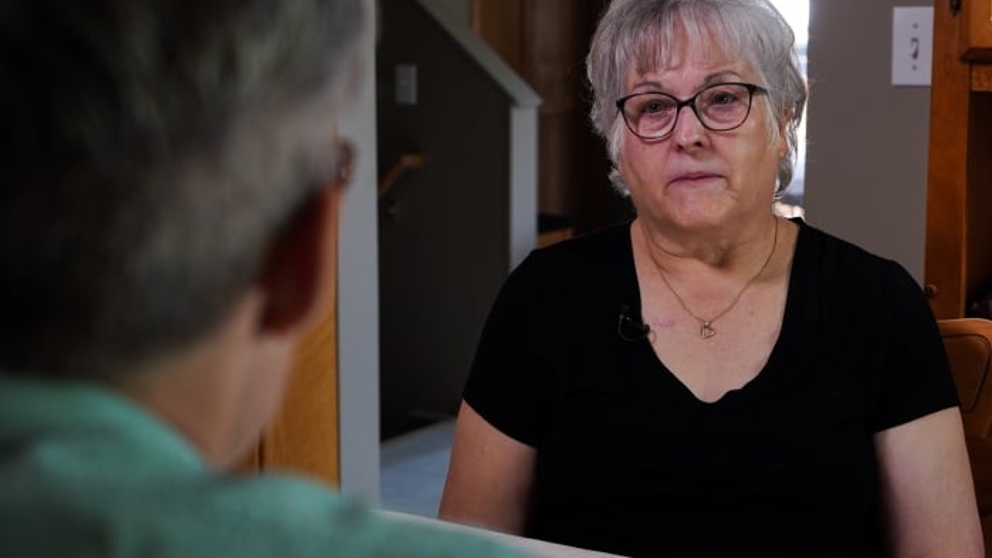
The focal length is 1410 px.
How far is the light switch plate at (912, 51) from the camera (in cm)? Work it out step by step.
Opposite edges: (913, 6), (911, 86)
Real span ≈ 15.9 cm
Span in the image = √((913 − 911)² + (86 − 6)²) = 80 px
Depth = focal length × real span ÷ span in the image = 1410 × 15.9 ÷ 80 = 280.2 cm
